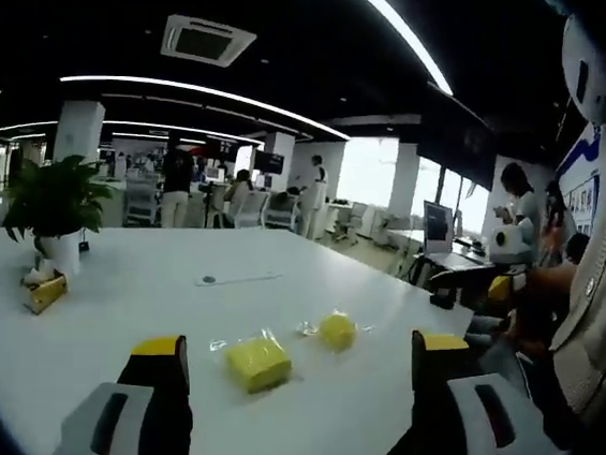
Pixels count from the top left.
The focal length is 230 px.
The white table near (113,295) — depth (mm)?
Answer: Approximately 386 mm
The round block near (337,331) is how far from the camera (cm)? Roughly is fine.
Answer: Approximately 43 cm
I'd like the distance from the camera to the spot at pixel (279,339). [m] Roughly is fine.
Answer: Approximately 0.42 m
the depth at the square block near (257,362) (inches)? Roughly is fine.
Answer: Approximately 12 in
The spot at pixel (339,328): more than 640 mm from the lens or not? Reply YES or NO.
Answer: NO
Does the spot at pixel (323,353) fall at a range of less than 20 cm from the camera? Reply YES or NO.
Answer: NO
